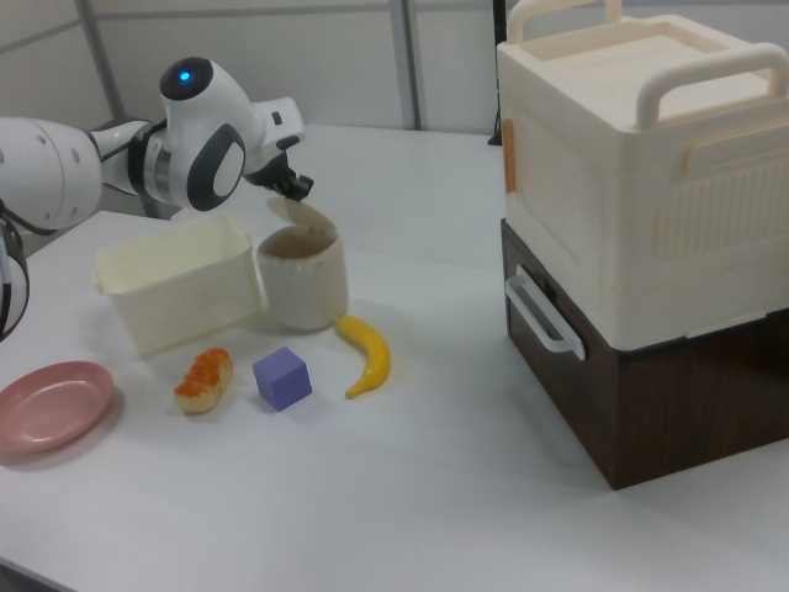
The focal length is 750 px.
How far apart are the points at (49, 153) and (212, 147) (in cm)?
25.1
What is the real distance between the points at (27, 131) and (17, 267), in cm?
15.1
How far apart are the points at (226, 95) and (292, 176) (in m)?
0.224
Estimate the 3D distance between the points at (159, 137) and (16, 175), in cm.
29.1
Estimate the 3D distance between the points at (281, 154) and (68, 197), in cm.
42.0
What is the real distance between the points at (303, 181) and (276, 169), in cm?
5.9
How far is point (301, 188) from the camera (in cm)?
113.7
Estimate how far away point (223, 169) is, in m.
0.933
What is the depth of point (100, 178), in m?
0.747
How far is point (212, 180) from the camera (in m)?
0.921
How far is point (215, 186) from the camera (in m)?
0.930
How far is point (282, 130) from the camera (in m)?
1.026
